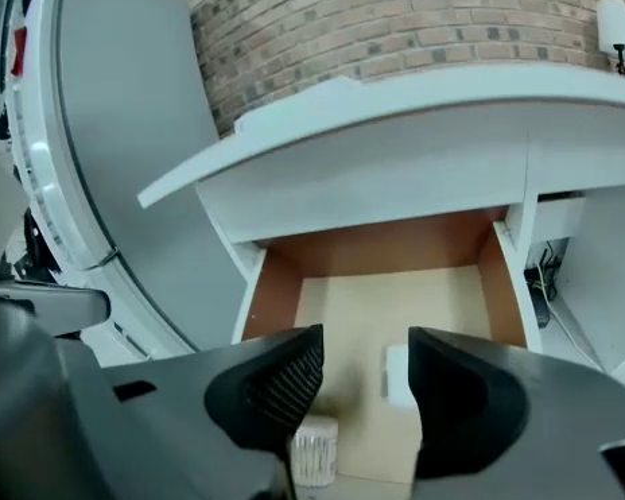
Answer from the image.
how far is the point at [318, 92] from the open drawer at pixel [387, 271] in real life
26 cm.
I need to know: is the point at [446, 77] nearer the camera than the open drawer at pixel [387, 271] is? True or false?
True.
Check: the point at [461, 64] nearer than 20 cm to camera? True or false?
False.
Report the depth value at the point at [173, 209].
58 cm.
